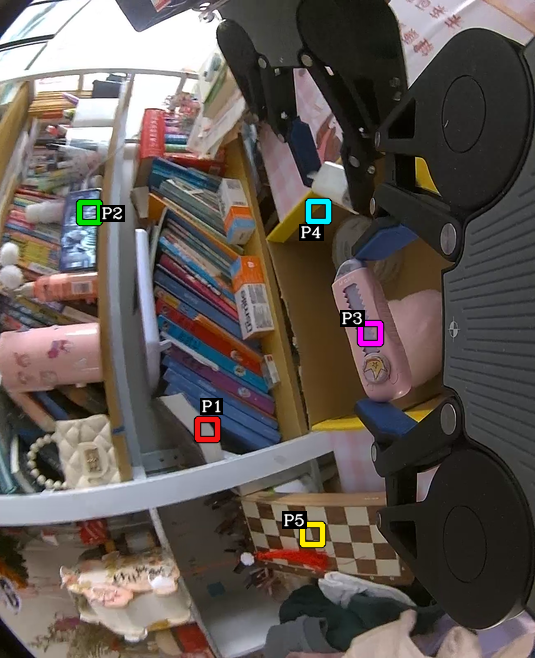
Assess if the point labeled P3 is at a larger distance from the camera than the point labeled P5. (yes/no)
no
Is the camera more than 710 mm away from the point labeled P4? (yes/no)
no
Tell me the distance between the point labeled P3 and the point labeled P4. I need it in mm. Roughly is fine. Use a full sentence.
The vector from the point labeled P3 to the point labeled P4 has a length of 225 mm.
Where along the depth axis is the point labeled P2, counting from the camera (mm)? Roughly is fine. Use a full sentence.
The camera is separated from the point labeled P2 by 419 mm.
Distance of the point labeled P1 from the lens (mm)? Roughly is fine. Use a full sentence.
The camera sees the point labeled P1 at a depth of 439 mm.
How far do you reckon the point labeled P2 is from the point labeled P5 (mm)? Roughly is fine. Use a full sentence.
The actual distance between the point labeled P2 and the point labeled P5 is close to 619 mm.
